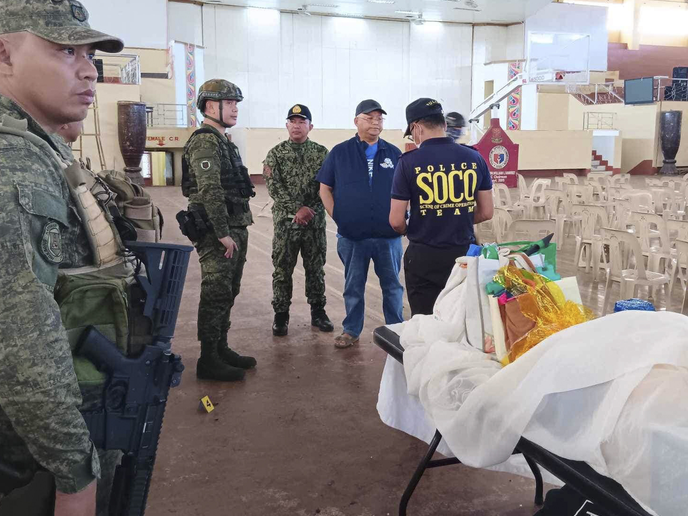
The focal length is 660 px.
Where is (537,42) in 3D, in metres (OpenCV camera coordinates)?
(6.81, -7.60, 22.73)

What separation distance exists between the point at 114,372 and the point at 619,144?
71.7 ft

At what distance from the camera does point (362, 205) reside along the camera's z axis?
4224 millimetres

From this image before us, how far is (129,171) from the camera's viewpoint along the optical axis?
16.3 meters

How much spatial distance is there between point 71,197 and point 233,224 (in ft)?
8.59

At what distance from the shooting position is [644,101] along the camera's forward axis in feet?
69.8

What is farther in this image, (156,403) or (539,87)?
(539,87)

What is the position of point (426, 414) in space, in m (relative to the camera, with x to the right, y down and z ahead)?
(0.28, 0.52, 2.19)

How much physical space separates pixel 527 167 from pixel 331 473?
1723 centimetres

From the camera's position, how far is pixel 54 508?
3.99 feet

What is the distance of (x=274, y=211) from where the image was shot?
4.91 metres

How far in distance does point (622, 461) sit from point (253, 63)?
20504 mm

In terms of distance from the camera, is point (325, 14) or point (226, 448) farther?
point (325, 14)

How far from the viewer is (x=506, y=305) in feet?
6.44

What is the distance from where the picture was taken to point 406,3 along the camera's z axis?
1971 cm

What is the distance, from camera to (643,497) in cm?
140

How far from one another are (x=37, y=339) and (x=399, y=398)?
1.86 m

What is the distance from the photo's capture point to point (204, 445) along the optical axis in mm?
3167

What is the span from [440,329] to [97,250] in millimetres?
1286

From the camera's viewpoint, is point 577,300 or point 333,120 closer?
point 577,300

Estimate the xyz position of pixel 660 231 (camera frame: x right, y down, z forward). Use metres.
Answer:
(3.04, -0.25, 6.22)

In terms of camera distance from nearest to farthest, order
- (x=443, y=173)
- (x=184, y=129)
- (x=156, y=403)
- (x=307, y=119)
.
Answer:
(x=156, y=403) < (x=443, y=173) < (x=307, y=119) < (x=184, y=129)

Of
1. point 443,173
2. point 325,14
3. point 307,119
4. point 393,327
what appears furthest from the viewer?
point 325,14
